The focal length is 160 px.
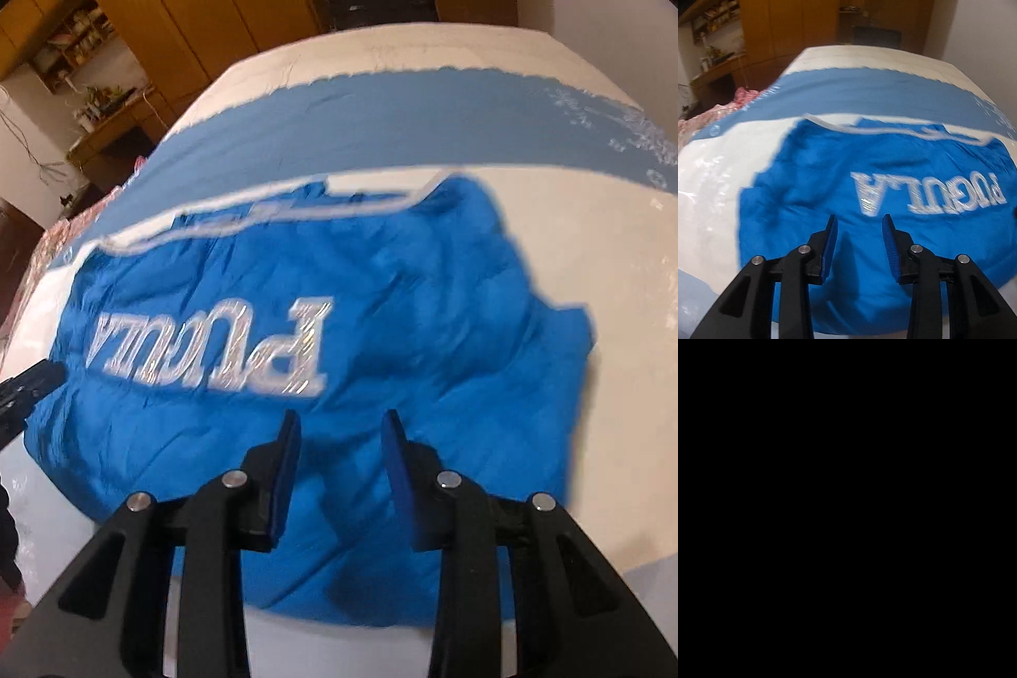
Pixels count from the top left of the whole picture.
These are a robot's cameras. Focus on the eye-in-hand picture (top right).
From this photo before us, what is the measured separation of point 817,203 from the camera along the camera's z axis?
174mm

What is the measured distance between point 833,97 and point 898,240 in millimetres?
348

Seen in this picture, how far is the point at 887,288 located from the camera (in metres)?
0.11

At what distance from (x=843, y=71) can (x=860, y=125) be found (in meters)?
0.32

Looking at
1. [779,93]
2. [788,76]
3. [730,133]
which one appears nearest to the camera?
[730,133]

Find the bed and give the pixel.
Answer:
(703, 182)

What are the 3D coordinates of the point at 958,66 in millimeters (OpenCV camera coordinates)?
(1184, -1174, 1167)

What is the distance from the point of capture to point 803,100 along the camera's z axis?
0.35 meters

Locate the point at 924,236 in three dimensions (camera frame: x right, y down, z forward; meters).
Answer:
(0.077, 0.067, 0.138)

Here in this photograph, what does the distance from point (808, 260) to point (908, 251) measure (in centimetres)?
5.2

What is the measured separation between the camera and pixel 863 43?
1042 millimetres

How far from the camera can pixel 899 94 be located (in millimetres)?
379

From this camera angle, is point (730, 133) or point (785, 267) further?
point (730, 133)

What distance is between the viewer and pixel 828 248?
0.08 meters

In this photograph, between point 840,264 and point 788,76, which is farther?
point 788,76

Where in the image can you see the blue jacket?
[886, 209]

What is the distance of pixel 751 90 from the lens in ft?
2.96

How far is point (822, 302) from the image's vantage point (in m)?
0.10

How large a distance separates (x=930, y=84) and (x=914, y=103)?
0.666 ft
